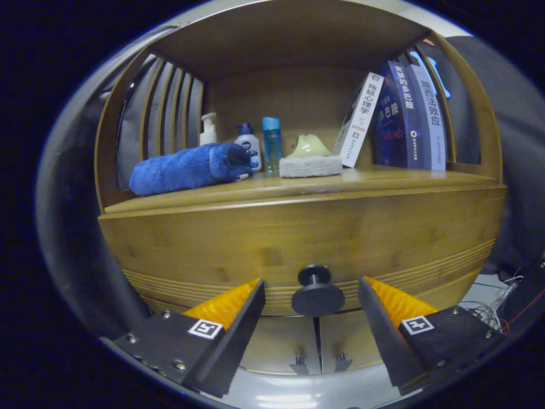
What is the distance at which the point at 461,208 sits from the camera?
0.360 feet

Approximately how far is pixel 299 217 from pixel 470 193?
180 millimetres

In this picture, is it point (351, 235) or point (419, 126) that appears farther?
point (419, 126)

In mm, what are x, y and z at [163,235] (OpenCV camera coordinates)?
(-106, 31, 153)

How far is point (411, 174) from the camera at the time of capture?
0.156 metres

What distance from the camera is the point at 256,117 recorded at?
17.79 inches

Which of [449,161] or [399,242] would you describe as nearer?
[399,242]

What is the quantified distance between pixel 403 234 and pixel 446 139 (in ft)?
0.826

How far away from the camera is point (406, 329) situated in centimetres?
4.8

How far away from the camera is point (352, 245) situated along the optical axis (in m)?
0.132

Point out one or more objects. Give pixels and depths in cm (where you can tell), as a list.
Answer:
- countertop (398, 177)
- rolled blue towel (185, 167): 20.5 cm
- knob (317, 293)

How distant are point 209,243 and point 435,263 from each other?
219mm

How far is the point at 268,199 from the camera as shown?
13.8 cm

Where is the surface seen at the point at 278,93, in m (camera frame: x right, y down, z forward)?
(-0.003, -0.351, 0.429)

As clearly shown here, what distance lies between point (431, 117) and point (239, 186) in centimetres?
32.1

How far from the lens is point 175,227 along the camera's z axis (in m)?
0.148

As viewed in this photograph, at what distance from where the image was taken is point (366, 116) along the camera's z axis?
0.271 m

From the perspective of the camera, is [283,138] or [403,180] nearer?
[403,180]
